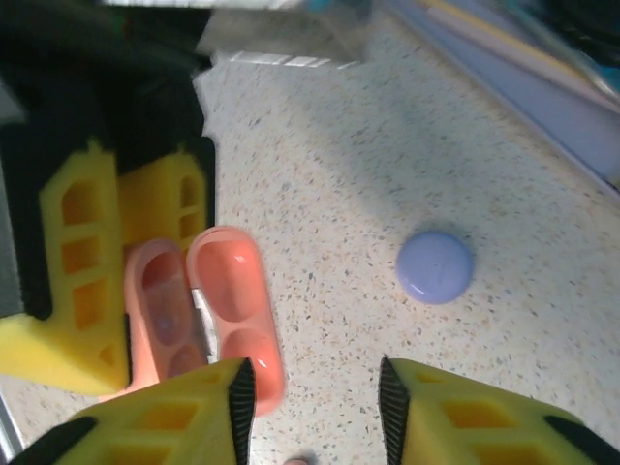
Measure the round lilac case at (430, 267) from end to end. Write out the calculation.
Physical size ≈ 4.9 cm
Edge pixels: (395, 267), (473, 267)
Apparent size = 473 - 395 = 78 px
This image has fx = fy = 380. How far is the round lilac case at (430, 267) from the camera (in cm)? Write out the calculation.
Distance = focal length * physical size / apparent size = 380 * 4.9 / 78 = 23.9 cm
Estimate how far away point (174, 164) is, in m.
0.109
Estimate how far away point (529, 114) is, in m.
0.271
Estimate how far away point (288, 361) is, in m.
0.268
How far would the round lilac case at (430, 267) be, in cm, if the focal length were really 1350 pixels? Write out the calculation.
Distance = focal length * physical size / apparent size = 1350 * 4.9 / 78 = 84.8 cm
